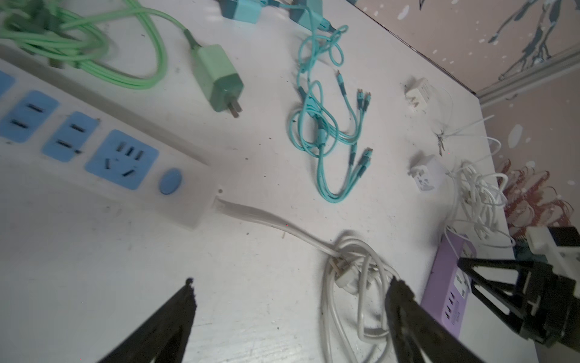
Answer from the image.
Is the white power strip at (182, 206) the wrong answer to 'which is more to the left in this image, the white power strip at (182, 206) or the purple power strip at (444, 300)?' no
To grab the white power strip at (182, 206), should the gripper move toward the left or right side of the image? left
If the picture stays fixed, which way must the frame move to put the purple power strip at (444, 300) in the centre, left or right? right
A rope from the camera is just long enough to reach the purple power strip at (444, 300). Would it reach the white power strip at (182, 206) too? yes
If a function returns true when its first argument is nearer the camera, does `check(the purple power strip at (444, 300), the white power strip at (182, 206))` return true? no
